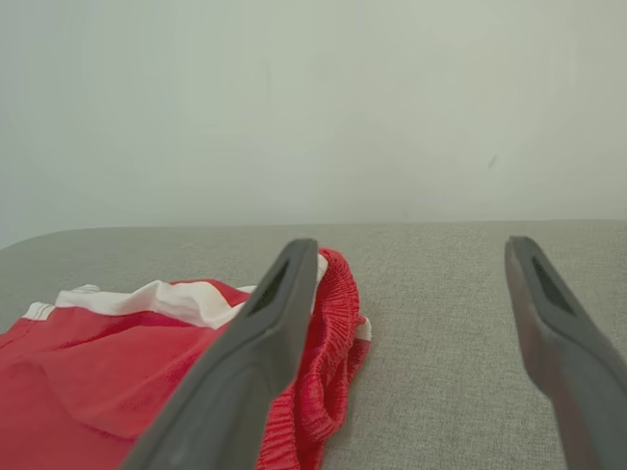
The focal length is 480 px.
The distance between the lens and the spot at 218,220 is 74.4 cm.
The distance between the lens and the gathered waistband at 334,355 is 24.3 cm.
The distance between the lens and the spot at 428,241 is 39.2 cm.
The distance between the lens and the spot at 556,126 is 45.7 cm.
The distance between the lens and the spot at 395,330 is 29.6 cm.
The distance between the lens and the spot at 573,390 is 6.7 cm.
